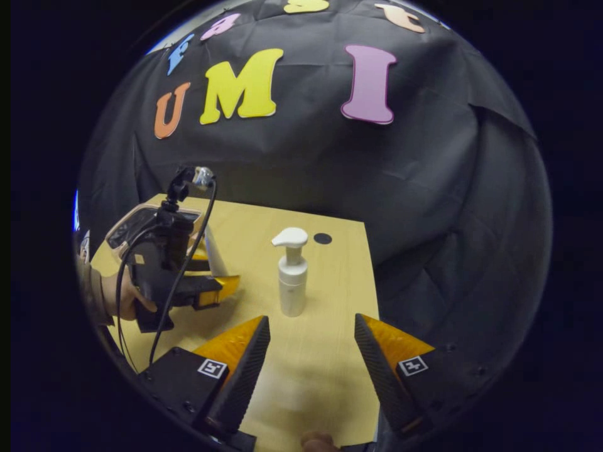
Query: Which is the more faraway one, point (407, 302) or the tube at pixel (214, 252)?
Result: point (407, 302)
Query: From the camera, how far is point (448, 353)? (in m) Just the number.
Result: 0.058
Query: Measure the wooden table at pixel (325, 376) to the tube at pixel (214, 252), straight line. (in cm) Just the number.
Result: 31.8
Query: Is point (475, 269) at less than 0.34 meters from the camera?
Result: no
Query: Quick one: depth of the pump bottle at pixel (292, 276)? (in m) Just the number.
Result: 0.291
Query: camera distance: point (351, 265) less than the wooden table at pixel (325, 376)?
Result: no
